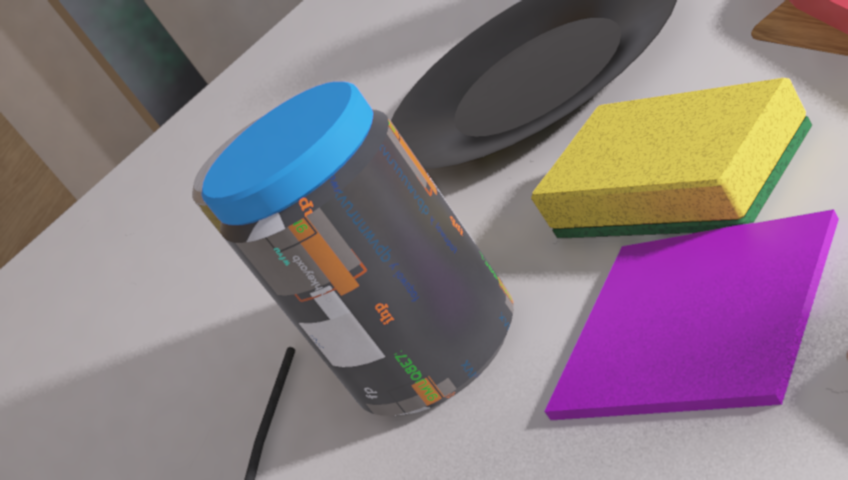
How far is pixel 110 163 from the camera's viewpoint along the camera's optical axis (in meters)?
4.09

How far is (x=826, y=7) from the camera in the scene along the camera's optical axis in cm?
58.6

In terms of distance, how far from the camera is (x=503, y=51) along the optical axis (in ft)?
2.63

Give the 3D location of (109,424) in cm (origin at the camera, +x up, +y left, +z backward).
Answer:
(-10.8, 18.4, -70.7)

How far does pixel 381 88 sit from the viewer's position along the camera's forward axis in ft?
2.94

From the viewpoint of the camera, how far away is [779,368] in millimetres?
422

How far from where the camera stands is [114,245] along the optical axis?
962mm

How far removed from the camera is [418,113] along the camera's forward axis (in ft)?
2.56

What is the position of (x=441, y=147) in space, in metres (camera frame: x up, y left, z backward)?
(0.055, -0.010, -0.721)

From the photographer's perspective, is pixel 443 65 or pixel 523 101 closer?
pixel 523 101

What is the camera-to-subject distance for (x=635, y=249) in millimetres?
531

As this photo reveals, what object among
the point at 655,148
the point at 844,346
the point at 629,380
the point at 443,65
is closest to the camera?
the point at 844,346

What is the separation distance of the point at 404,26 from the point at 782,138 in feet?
1.67

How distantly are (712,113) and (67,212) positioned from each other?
736 mm

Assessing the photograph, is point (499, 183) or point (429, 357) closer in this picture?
point (429, 357)

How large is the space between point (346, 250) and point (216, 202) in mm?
57

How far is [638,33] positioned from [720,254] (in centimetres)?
23.3
